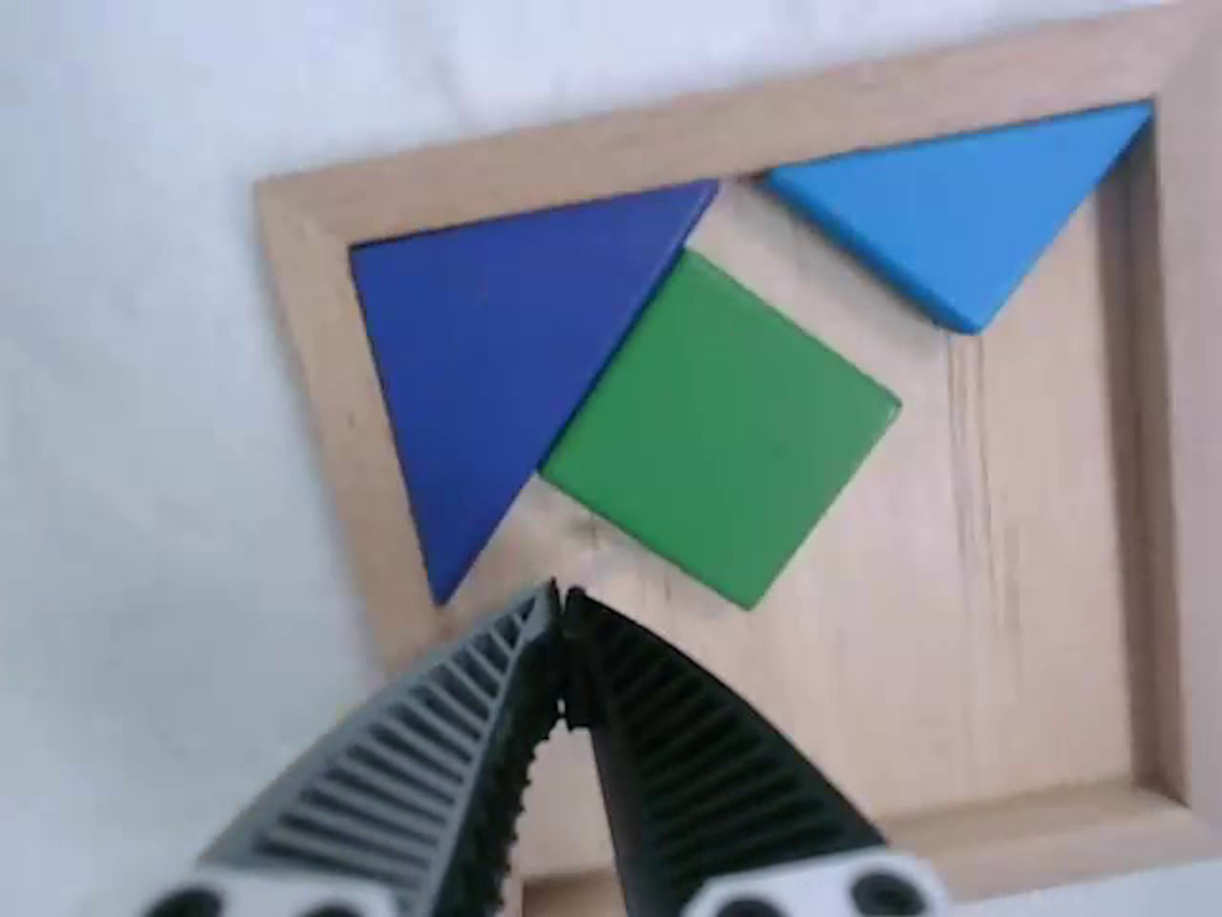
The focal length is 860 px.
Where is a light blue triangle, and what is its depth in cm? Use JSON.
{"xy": [955, 201], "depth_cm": 10.9}
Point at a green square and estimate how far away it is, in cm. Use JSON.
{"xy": [724, 423], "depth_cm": 11.6}
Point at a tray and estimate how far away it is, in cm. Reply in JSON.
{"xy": [306, 342], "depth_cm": 11.2}
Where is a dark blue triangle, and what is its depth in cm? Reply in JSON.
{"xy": [497, 363], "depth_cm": 11.3}
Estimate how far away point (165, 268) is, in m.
0.118
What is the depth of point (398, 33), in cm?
11.2
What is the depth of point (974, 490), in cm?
12.5
